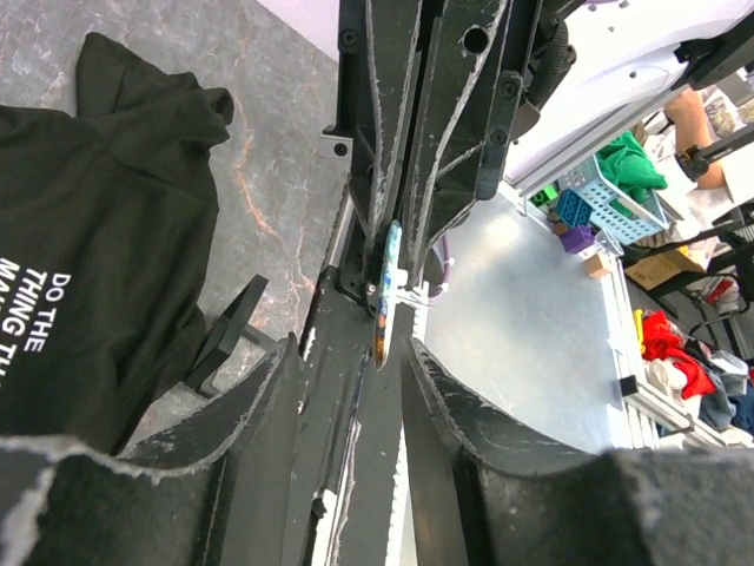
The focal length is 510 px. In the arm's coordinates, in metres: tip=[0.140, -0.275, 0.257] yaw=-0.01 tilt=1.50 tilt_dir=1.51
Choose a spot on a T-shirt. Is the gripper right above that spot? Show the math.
T-shirt: pixel (34, 212)
Going straight down, the gripper lands at: (139, 499)
Gap right in the picture: about -0.115 m
Gap up in the picture: about 0.178 m
Picture right, in the arm's axes = (cos(yaw), sin(yaw)) = (cos(-0.01), sin(-0.01)) = (1.000, -0.010)
Picture up, in the arm's axes = (-sin(yaw), cos(yaw)) = (0.010, 1.000)
Move = gap right * picture right + gap up * picture up = -0.115 * (1.000, -0.010) + 0.178 * (0.010, 1.000) = (-0.113, 0.179) m
New position = tip + move = (0.140, -0.275) + (-0.113, 0.179) = (0.027, -0.096) m
Length of the move = sqrt((-0.113)^2 + 0.179^2) = 0.212 m
Lined up (within 0.02 m)? 0.212 >= 0.02, so no
